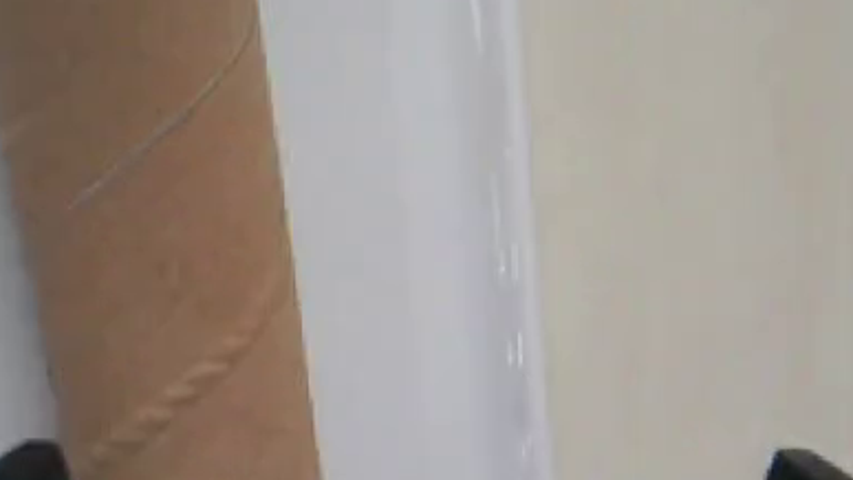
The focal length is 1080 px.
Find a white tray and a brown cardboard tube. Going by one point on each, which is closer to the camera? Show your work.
White tray: at (415, 192), depth ≈ 28.1 cm
Brown cardboard tube: at (150, 238), depth ≈ 18.7 cm
Compare the depths: 18.7 < 28.1
Closer to the camera: brown cardboard tube
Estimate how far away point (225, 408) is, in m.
0.20
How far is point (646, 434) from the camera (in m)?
0.36
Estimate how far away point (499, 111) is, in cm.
29.3
